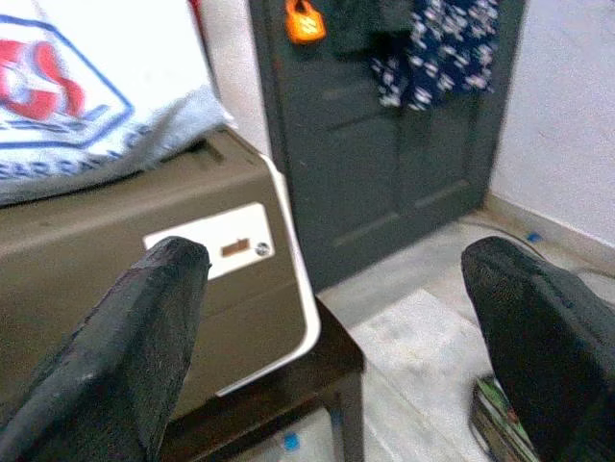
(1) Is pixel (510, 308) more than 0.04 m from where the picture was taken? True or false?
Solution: true
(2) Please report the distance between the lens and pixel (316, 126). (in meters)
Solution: 0.889 m
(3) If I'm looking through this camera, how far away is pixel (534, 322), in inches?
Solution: 2.8 in
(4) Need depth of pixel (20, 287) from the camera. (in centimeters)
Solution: 27.9 cm
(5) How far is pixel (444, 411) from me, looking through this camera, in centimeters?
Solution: 83.4 cm
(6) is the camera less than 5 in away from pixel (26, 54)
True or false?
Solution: false
